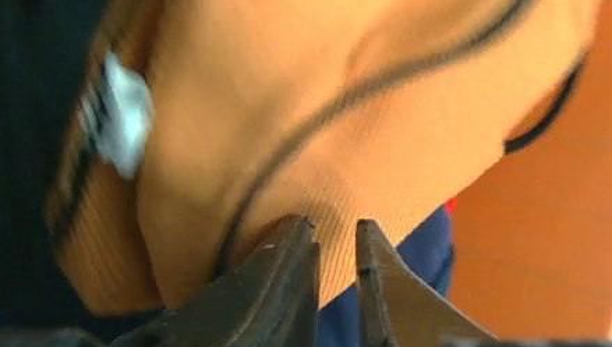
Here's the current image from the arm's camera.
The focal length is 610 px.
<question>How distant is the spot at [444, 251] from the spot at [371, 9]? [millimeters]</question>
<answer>Somewhere around 100 mm.</answer>
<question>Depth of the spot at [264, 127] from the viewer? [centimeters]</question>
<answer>Somewhere near 11.9 cm.</answer>
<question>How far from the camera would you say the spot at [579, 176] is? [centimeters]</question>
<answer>I'd say 21.2 cm.</answer>
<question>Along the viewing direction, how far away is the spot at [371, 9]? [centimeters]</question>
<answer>The spot at [371, 9] sits about 12.4 cm away.</answer>
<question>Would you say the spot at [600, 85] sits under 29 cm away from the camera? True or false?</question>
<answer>True.</answer>
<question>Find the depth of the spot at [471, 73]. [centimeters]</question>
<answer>The depth is 13.9 cm.</answer>
